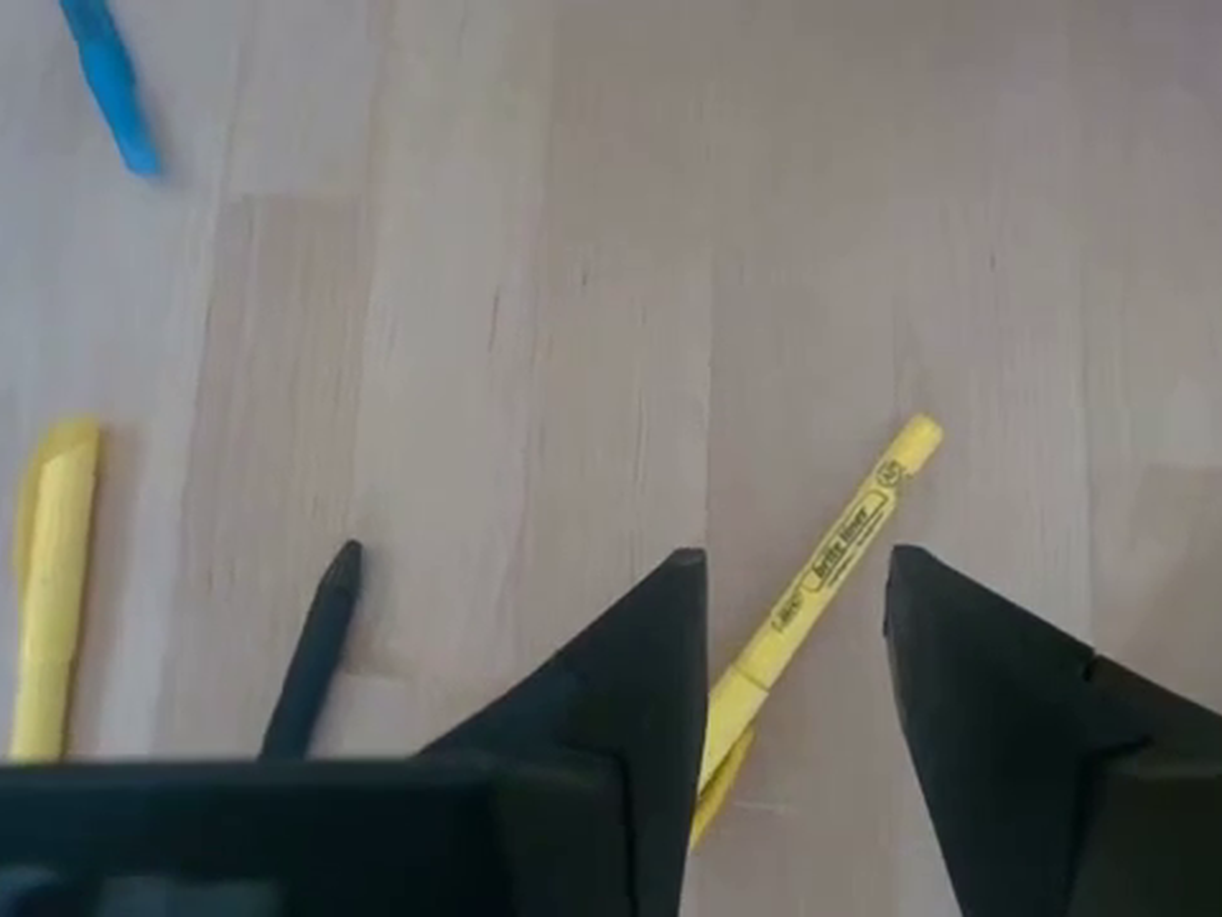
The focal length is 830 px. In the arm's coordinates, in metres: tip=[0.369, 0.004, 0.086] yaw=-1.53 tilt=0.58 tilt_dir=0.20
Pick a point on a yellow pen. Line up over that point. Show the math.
Yellow pen: pixel (831, 574)
Where the gripper would land: (812, 615)
Gap right in the picture ~ 0.004 m
Gap up in the picture ~ 0.010 m
Picture right, in the arm's axes = (cos(yaw), sin(yaw)) = (cos(-1.53), sin(-1.53)) = (0.041, -0.999)
Picture up, in the arm's axes = (-sin(yaw), cos(yaw)) = (0.999, 0.041)
Move = gap right * picture right + gap up * picture up = 0.004 * (0.041, -0.999) + 0.010 * (0.999, 0.041) = (0.010, -0.004) m
Target = tip + move = (0.369, 0.004) + (0.010, -0.004) = (0.379, 0.000) m
Distance to move = sqrt(0.010**2 + (-0.004)**2) = 0.011 m
Lined up to begin with (within 0.02 m)? 0.011 < 0.02, so yes
